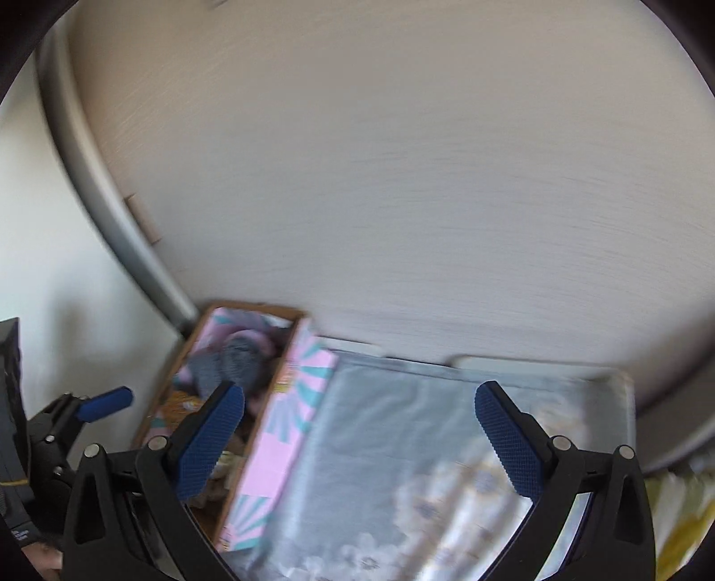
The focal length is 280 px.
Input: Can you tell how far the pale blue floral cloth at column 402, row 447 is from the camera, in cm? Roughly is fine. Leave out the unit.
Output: 30
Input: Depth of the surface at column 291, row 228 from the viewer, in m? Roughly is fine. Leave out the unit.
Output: 0.28
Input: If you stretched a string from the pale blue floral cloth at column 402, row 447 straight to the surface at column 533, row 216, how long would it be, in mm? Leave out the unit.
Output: 288
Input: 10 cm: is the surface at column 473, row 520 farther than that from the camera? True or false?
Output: true
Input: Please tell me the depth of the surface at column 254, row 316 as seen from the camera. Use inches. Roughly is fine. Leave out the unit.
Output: 16
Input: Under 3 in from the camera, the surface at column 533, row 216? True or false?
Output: false
